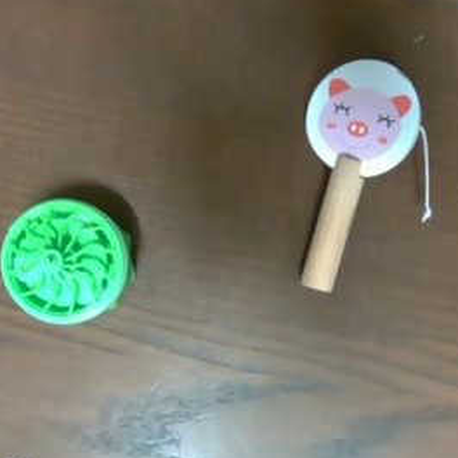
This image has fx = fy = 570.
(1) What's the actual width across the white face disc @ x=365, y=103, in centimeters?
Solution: 4.9 cm
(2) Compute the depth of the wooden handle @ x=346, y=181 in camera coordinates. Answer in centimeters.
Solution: 24.2 cm
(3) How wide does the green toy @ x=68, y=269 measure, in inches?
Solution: 2.1 in
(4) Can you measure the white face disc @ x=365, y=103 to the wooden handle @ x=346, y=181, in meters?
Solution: 0.035 m
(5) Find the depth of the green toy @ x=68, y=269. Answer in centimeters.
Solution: 23.1 cm
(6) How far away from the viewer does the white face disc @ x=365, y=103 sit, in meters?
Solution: 0.242 m
